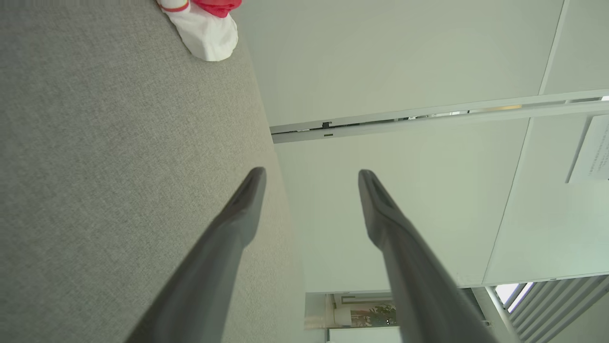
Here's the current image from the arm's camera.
The camera sees the spot at pixel x=418, y=92 at a depth of 79.7 centimeters.
The spot at pixel x=370, y=135 lies at roughly 89.2 centimeters from the camera.
Between the spot at pixel x=490, y=295 and the spot at pixel x=326, y=100, the nearer to the camera turns out to be the spot at pixel x=326, y=100.
Of the pair the spot at pixel x=270, y=303 and the spot at pixel x=488, y=51, the one farther out is the spot at pixel x=488, y=51.
